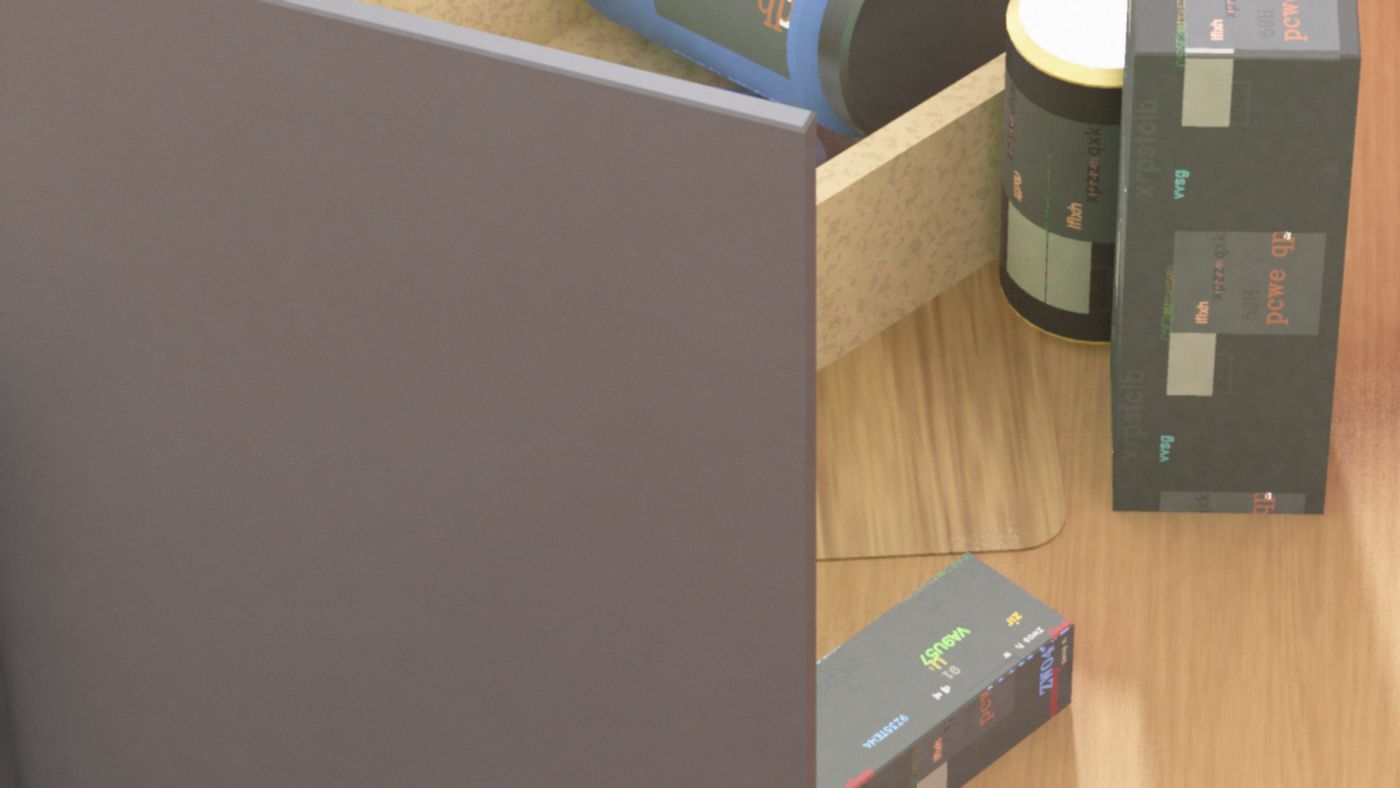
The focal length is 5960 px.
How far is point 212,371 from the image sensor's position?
1.549 m

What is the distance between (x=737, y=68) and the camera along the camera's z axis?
2030mm

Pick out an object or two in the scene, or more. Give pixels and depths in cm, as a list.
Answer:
- box (1230, 252): 186.6 cm

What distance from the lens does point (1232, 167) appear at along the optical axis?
1.841m

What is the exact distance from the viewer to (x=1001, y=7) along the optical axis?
2.023 metres

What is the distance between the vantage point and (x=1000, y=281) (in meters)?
2.016

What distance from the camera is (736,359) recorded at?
1.473m

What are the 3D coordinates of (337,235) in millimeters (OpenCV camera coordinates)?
(-91, -40, 1497)

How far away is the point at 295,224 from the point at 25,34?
0.270 ft

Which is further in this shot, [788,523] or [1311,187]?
[1311,187]

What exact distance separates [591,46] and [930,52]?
0.157m

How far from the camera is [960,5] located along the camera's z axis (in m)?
2.009

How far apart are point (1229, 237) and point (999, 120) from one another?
0.152m

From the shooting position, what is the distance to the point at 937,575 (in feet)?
6.150

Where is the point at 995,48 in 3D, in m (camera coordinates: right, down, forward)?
(0.101, -0.118, 2.029)

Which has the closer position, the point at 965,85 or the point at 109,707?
the point at 109,707

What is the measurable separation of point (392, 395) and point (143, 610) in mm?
134

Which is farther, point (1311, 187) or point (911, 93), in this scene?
point (911, 93)
